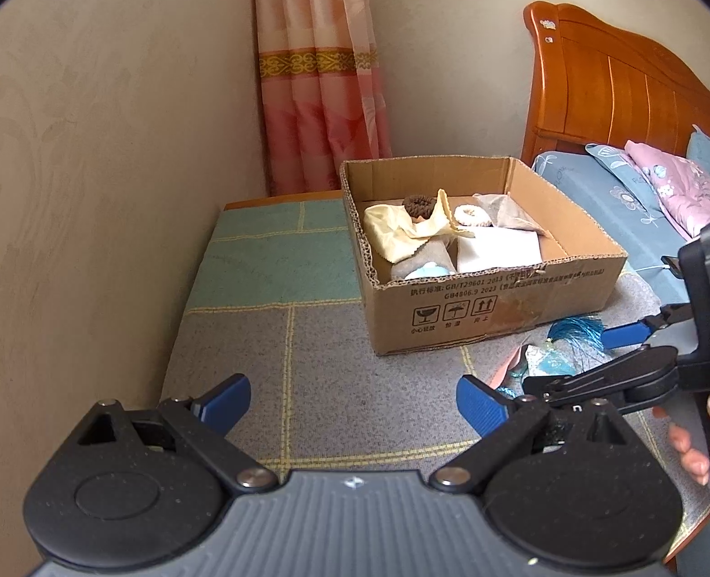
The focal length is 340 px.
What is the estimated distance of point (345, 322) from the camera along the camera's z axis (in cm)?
30.2

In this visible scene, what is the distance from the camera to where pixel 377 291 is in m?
0.222

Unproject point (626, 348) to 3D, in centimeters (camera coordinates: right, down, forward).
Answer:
(27.8, 5.9, 25.8)

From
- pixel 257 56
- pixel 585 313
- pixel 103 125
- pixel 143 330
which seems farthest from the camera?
pixel 257 56

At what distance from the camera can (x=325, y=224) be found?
42.6cm

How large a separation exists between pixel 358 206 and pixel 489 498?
41.2 cm

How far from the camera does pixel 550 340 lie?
0.884 ft

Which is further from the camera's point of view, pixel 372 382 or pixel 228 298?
pixel 228 298

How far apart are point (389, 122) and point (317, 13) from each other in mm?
601

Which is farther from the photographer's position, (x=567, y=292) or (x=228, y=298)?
(x=228, y=298)

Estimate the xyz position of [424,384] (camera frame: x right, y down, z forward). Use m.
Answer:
(0.054, 0.074, 0.252)

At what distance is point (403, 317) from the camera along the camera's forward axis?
24.2 centimetres

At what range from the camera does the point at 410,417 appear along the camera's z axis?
0.762 feet

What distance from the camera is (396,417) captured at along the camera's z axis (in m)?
0.233

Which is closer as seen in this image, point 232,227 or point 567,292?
point 567,292

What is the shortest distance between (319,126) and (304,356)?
26.55 inches

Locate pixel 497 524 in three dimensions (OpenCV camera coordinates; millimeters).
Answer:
(25, 41, 44)

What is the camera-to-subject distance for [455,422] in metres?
0.227

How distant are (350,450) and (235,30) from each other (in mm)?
725

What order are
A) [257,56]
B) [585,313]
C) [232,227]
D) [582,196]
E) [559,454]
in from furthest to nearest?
[582,196]
[257,56]
[232,227]
[585,313]
[559,454]

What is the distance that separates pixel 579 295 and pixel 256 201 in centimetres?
44.3

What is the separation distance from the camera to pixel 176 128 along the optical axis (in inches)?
12.67

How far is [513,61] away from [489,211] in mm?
1091
